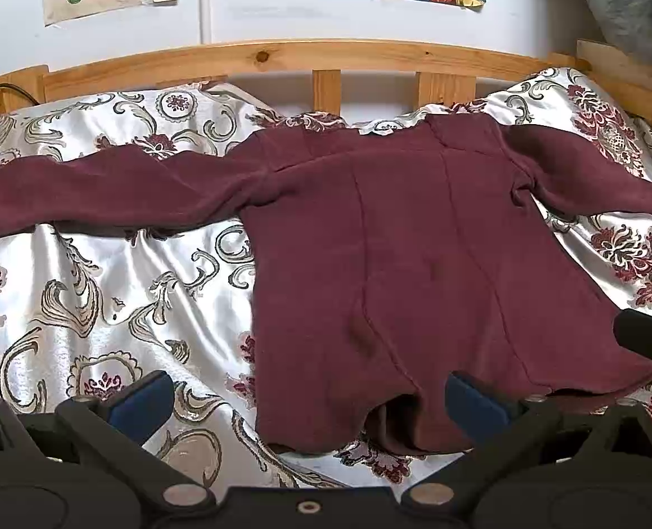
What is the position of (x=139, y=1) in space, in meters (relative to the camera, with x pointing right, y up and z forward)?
(-0.317, 0.459, 0.571)

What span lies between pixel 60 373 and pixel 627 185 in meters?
0.651

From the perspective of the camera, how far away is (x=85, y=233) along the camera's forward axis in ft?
1.147

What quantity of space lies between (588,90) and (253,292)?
0.641 meters

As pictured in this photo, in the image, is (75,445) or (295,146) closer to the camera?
(75,445)

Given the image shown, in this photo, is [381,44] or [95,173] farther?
[381,44]

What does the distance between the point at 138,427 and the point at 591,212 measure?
1.766 feet

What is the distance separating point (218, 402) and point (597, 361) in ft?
0.945

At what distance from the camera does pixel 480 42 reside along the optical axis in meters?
0.723

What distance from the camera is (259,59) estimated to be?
2.022 feet

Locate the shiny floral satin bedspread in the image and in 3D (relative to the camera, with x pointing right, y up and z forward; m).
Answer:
(79,290), at (-0.202, -0.021, 0.303)

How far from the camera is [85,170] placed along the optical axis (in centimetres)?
36.7

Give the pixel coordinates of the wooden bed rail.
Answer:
(294, 53)

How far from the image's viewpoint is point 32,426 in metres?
0.073

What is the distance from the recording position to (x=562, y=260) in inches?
15.66

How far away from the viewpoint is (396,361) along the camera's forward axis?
276 mm

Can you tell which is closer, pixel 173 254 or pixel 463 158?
pixel 173 254

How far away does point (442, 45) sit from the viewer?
25.67 inches

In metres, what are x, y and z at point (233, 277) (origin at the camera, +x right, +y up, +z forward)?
(-0.087, -0.012, 0.390)
